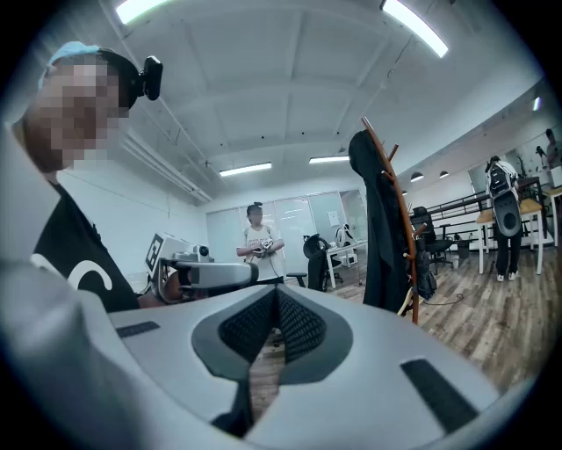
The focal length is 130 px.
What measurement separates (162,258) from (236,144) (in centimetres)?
375.7

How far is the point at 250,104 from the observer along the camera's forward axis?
6.954 ft

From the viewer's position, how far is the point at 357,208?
4.188 metres

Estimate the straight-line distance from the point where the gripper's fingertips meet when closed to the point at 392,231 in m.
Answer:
0.668

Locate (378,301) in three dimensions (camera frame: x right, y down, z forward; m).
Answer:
(0.484, 0.394, 0.517)

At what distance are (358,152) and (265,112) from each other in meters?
2.746

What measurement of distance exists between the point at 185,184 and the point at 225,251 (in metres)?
2.134

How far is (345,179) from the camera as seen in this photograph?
4.308 m

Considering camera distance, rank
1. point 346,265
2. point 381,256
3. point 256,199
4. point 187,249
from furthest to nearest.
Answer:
point 256,199
point 346,265
point 381,256
point 187,249

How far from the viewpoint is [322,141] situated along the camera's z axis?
338.3 centimetres

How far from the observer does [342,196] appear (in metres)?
4.276

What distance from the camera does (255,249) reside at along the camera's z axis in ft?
5.022

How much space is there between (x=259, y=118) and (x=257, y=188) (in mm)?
2045

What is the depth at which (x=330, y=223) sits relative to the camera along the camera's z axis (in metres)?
3.992

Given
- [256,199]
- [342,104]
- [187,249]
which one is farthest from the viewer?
[256,199]

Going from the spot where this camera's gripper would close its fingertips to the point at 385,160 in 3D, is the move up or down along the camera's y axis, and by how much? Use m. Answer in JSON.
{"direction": "up", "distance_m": 0.370}

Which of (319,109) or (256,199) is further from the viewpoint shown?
(256,199)

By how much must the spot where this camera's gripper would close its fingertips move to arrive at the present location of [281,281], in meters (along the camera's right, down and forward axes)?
(0.012, 0.669, 1.417)

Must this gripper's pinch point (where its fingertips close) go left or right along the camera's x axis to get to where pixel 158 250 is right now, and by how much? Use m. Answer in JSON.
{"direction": "left", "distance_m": 0.167}

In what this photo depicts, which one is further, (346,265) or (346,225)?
(346,265)

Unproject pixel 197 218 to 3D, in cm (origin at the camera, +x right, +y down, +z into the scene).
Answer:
(-255.4, -11.0, 365.5)

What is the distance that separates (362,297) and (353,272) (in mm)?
1281

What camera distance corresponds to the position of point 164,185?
2.445m

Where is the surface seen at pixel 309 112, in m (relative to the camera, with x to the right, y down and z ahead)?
(0.660, -2.543, 2.520)

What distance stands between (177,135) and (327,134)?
373.7 cm

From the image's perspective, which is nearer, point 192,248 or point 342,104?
point 192,248

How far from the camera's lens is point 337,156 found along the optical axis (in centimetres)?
302.6
